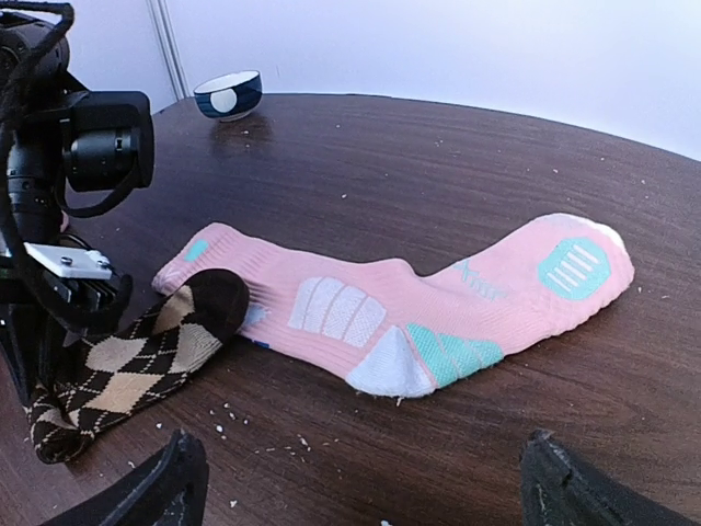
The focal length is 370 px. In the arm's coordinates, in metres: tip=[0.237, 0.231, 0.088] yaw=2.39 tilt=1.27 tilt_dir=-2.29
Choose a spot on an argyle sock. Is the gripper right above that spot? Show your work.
Argyle sock: pixel (111, 377)
Going straight down, the gripper lands at: (382, 511)
Offset right in the picture ≈ -0.175 m
Offset up in the picture ≈ 0.070 m
Picture right, in the arm's axes = (cos(yaw), sin(yaw)) = (cos(2.39), sin(2.39)) = (-0.731, 0.683)
Picture up, in the arm's axes = (-sin(yaw), cos(yaw)) = (-0.683, -0.731)
Move = offset right · picture right + offset up · picture up = -0.175 · (-0.731, 0.683) + 0.070 · (-0.683, -0.731) = (0.080, -0.171) m
New position = tip + move = (0.237, 0.231) + (0.080, -0.171) = (0.317, 0.060) m
Distance to move = √(0.080² + (-0.171)²) = 0.189 m
Lined up (within 0.02 m)? 0.189 ≥ 0.02, so no
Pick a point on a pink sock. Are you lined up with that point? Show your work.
Pink sock: pixel (400, 333)
Going straight down, the gripper lands at: (382, 511)
Offset right in the picture ≈ 0.015 m
Offset up in the picture ≈ 0.094 m
Picture right, in the arm's axes = (cos(yaw), sin(yaw)) = (cos(2.39), sin(2.39)) = (-0.731, 0.683)
Picture up, in the arm's axes = (-sin(yaw), cos(yaw)) = (-0.683, -0.731)
Move = offset right · picture right + offset up · picture up = 0.015 · (-0.731, 0.683) + 0.094 · (-0.683, -0.731) = (-0.075, -0.058) m
New position = tip + move = (0.237, 0.231) + (-0.075, -0.058) = (0.162, 0.173) m
Distance to move = √((-0.075)² + (-0.058)²) = 0.095 m
Lined up (within 0.02 m)? 0.095 ≥ 0.02, so no
